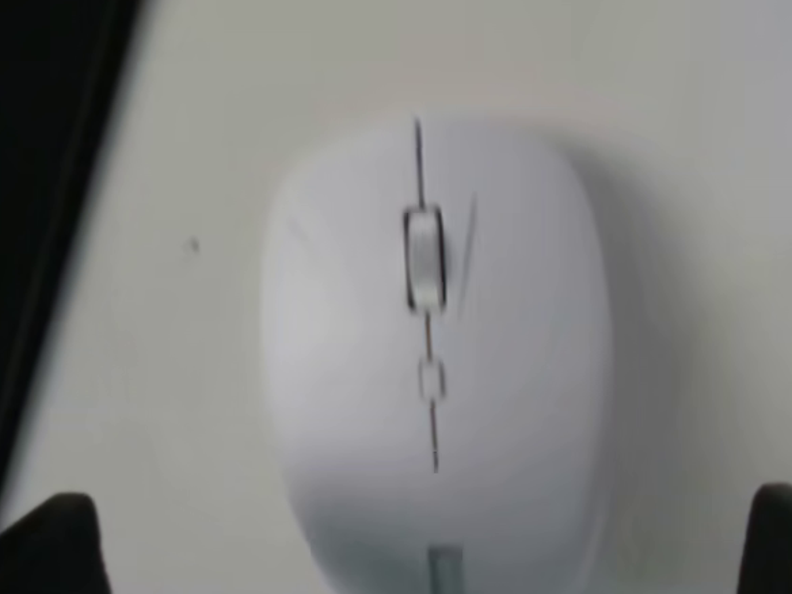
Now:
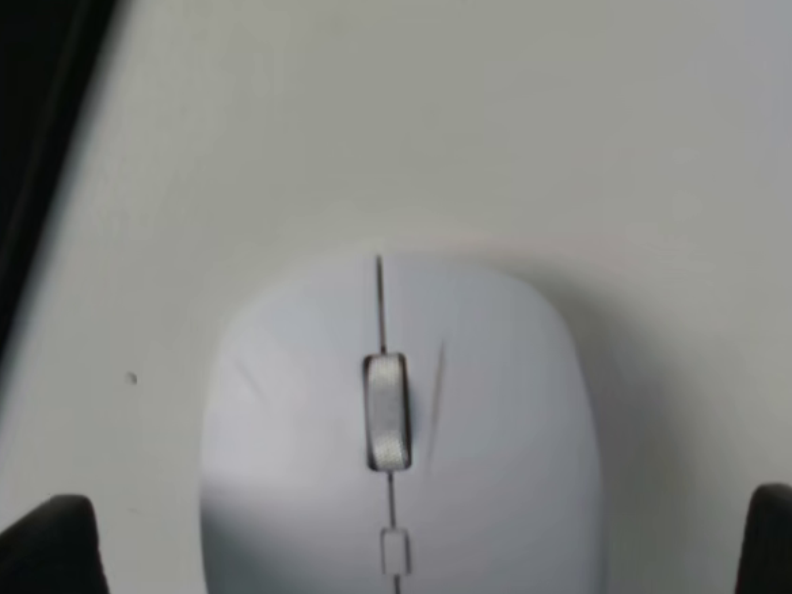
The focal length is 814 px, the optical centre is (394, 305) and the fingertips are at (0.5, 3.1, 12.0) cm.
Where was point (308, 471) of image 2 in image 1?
[352, 311]
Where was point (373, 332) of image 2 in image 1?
[412, 188]
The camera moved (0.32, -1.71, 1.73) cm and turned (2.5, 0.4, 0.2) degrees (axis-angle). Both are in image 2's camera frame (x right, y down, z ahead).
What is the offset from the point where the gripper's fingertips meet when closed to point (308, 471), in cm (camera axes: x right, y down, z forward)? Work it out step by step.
In image 1: (352, 311)
Lens distortion: small
Corrected for the turn = (352, 311) rotated by (-2.5, -0.4, -0.2) degrees = (346, 347)
Disparity in y = 347 - 471 = -124 px
Pixels from centre = 347 - 305 = 42 px
Depth = (focal length * move down - pixels from centre * move ahead) / disparity = (814 * (-1.71) - 42 * 1.73) / (-124) = (-1391.94 - 72.66) / (-124) = -1464.6 / (-124) = 11.8 cm
Right of the camera = (x - centre x) * depth / focal length = (308 - 394) * 11.8 / 814 = -1.2 cm
Down from the camera = (y - centre y) * depth / focal length = (471 - 305) * 11.8 / 814 = 2.4 cm
Offset = (right, down, depth) - fingertips = (-1.2, 2.4, 11.8) - (0.5, 3.1, 12.0) = (-1.7, -0.7, -0.2) cm
Between the fingers? yes
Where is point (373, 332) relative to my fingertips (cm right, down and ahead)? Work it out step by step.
In image 1: (412, 188)
Lens distortion: small
Corrected for the turn = (412, 188) rotated by (-2.5, -0.4, -0.2) degrees = (406, 224)
Disparity in y = 224 - 332 = -108 px
Pixels from centre = 224 - 305 = -81 px
Depth = (focal length * move down - pixels from centre * move ahead) / disparity = (814 * (-1.71) - (-81) * 1.73) / (-108) = (-1391.94 - (-140.13)) / (-108) = -1251.81 / (-108) = 11.6 cm
Right of the camera = (x - centre x) * depth / focal length = (373 - 394) * 11.6 / 814 = -0.3 cm
Down from the camera = (y - centre y) * depth / focal length = (332 - 305) * 11.6 / 814 = 0.4 cm
Offset = (right, down, depth) - fingertips = (-0.3, 0.4, 11.6) - (0.5, 3.1, 12.0) = (-0.8, -2.7, -0.4) cm
Between the fingers? no
